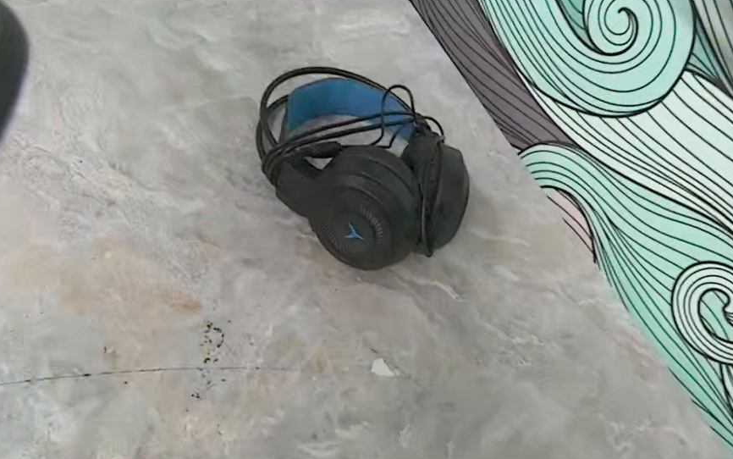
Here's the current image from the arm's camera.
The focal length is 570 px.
The spot at [210, 145] is how far from the camera? Round it. Tell me briefly. 22 in from the camera.
distance from camera to the spot at [96, 312]? Round it. Tell me briefly. It's 17 in away.
In this picture, how far from the camera is the spot at [441, 55]? Round it. Tell me briefly. It's 29 in away.
At what distance from the camera does the spot at [30, 352] appear? Round it. Tell me briefly. Roughly 16 in from the viewpoint.
The spot at [240, 365] vs the spot at [210, 19]: is the first one farther from the camera? Reply YES or NO. NO
What's the distance to the spot at [22, 446] from the camera position? Round it. Tell me briefly. Looks like 15 in.
